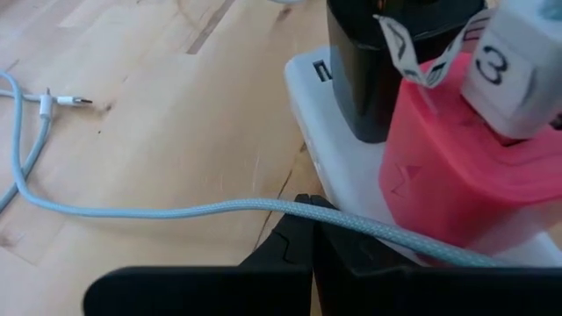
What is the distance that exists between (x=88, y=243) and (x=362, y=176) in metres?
0.144

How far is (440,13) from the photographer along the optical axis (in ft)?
0.257

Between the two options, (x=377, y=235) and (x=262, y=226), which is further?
(x=262, y=226)

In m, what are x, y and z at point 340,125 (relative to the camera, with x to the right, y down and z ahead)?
(0.023, -0.015, 0.117)

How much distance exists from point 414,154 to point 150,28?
0.254 m

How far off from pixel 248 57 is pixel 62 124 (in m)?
0.141

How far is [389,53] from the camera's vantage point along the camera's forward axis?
8.0cm

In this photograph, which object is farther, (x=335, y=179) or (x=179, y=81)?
(x=179, y=81)

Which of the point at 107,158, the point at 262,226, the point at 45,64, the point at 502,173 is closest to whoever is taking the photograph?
the point at 502,173

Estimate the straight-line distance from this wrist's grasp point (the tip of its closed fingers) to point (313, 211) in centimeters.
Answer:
2.2

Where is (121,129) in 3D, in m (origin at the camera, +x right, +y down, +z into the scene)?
(-0.107, -0.021, 0.187)

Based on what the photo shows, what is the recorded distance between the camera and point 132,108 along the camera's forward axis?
0.642 ft

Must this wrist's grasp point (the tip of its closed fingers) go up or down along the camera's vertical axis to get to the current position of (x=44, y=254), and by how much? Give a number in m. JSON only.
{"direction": "down", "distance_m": 0.031}

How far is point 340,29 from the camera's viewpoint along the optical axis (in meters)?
0.088

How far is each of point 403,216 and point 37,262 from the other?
180 mm

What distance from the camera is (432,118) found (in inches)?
2.58

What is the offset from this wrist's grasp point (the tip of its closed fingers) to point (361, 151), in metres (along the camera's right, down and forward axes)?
(0.020, -0.023, 0.000)

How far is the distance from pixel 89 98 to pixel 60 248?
114mm

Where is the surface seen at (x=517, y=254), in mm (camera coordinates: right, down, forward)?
(73, 29, 88)

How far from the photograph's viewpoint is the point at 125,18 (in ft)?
0.860

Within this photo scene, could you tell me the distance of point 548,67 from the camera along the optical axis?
0.155 feet

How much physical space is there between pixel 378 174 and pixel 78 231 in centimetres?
15.8

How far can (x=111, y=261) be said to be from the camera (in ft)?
0.463

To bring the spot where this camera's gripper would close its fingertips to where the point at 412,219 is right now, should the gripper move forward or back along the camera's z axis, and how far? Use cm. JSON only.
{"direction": "back", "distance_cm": 2.7}

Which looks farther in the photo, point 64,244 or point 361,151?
point 64,244

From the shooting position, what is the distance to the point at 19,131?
0.205m

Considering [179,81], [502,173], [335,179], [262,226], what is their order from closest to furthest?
[502,173] < [335,179] < [262,226] < [179,81]
